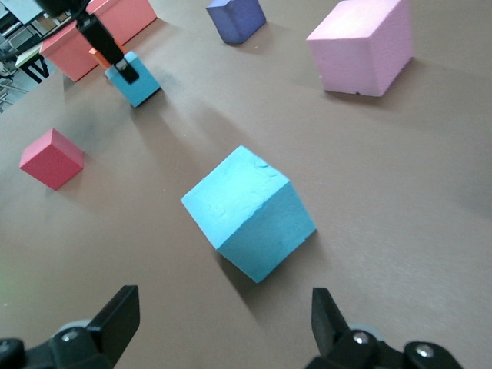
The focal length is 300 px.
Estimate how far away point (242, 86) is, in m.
0.40
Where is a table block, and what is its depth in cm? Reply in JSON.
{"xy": [51, 159], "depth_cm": 45.3}
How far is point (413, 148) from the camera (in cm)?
22.8
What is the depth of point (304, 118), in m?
0.31
